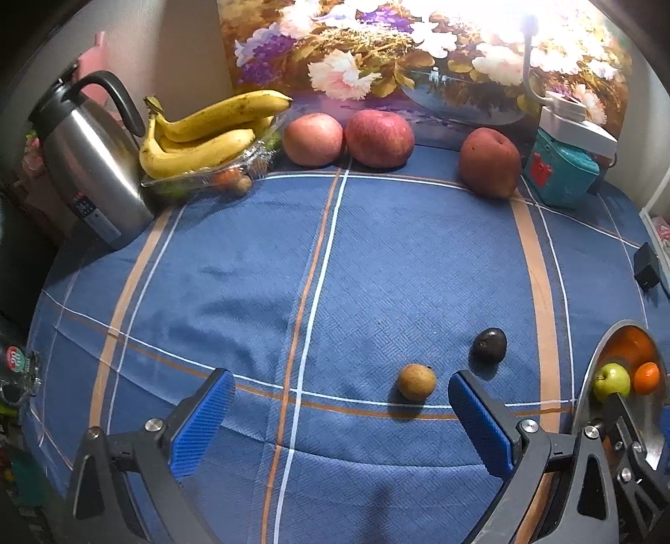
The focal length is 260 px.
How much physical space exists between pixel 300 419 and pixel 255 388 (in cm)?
4.1

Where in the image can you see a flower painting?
[419,55]

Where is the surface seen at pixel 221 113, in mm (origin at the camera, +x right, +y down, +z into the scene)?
(-134, -206, 216)

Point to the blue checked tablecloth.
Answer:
(235, 268)

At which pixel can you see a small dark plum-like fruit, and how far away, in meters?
(489, 344), 0.159 meters

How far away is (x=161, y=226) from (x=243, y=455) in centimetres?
29.0

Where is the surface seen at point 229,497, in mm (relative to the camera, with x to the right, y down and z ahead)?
(-85, 156, 138)

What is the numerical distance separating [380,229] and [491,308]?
0.122 metres

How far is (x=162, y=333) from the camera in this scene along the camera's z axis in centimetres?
20.4

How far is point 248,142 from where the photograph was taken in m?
0.235

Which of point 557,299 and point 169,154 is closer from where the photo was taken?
point 557,299

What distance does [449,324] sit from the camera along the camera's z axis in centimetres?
18.6

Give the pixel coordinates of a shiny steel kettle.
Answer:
(90, 163)

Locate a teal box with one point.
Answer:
(561, 172)

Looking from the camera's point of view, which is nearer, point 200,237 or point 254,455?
point 254,455

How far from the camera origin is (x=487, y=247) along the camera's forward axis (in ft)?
0.696

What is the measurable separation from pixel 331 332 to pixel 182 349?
0.136m

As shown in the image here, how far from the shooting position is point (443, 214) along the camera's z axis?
0.233 metres

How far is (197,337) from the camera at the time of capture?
0.199 m

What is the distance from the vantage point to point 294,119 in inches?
10.74

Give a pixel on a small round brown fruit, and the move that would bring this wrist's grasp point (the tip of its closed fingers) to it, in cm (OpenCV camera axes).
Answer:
(416, 382), offset (4.9, 2.1, 2.0)

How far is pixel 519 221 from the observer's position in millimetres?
224

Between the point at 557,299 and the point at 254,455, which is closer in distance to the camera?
the point at 254,455
